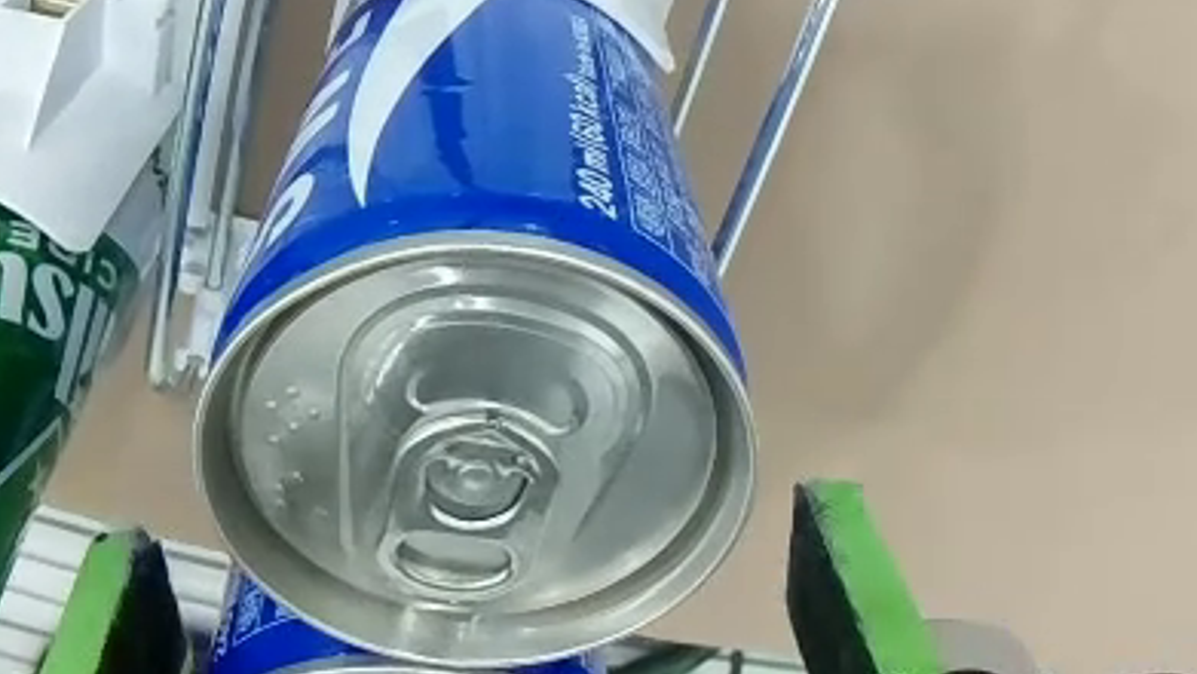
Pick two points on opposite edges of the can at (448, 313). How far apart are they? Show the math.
Physical size ~ 4.8 cm
Endpoints: (258, 240), (752, 431)
Size in the image = sqrt((752 - 258)**2 + (431 - 240)**2) = 530 px
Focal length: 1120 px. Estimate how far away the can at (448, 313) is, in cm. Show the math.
Depth = focal length * physical size / size in the image = 1120 * 4.8 / 530 = 10.1 cm
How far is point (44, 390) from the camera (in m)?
0.15
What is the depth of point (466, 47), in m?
0.12
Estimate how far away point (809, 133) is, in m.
0.24
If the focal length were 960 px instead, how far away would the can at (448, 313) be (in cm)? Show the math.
Depth = focal length * physical size / size in the image = 960 * 4.8 / 530 = 8.7 cm
